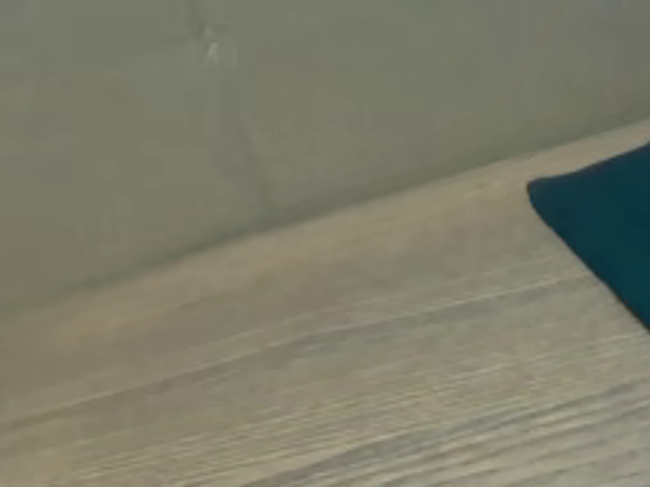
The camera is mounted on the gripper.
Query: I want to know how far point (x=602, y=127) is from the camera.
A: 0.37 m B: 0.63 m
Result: B: 0.63 m
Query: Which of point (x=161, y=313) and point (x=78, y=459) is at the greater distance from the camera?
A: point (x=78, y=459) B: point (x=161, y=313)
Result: B: point (x=161, y=313)
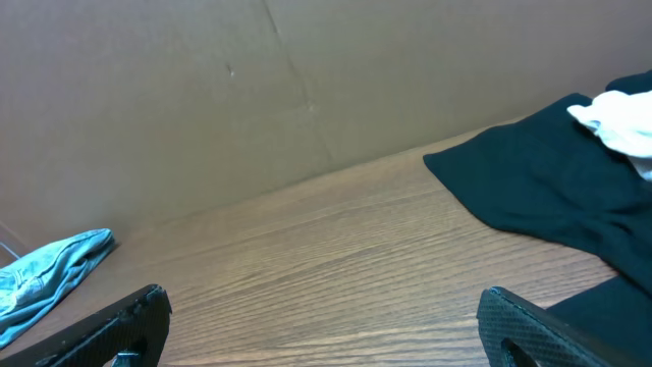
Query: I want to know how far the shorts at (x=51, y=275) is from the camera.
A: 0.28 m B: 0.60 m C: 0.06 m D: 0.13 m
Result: B: 0.60 m
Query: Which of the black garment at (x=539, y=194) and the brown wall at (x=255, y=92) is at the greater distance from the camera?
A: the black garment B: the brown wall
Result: B: the brown wall
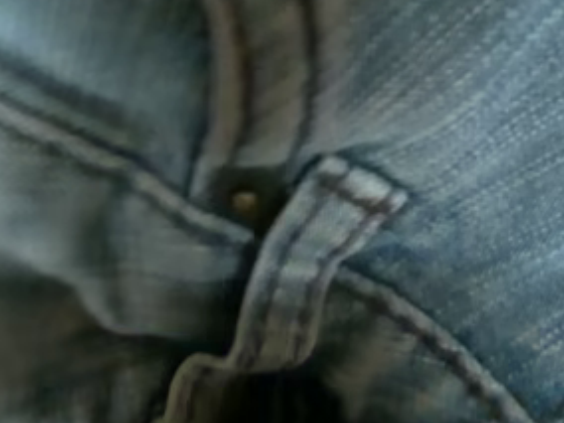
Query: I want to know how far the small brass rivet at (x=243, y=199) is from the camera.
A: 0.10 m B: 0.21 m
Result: A: 0.10 m
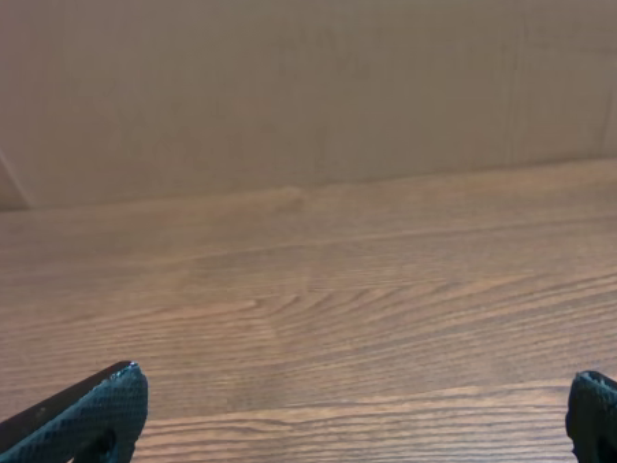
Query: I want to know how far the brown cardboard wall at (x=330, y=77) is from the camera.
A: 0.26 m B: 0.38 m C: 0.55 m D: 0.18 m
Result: C: 0.55 m
